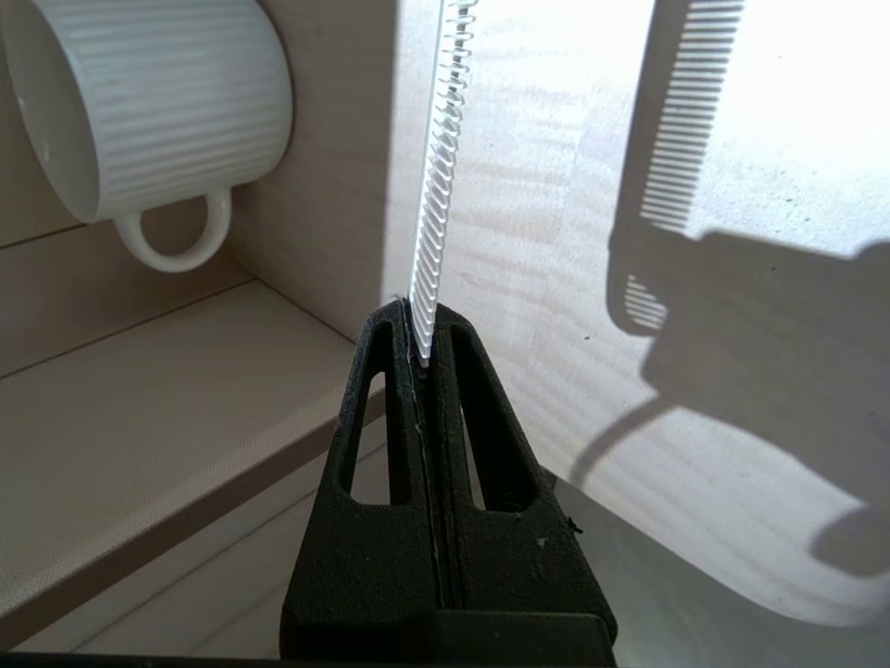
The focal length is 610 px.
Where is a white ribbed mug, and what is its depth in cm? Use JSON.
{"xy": [150, 77], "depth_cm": 23.4}
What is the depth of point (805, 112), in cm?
14.4
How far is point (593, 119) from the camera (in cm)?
18.1
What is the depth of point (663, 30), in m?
0.159
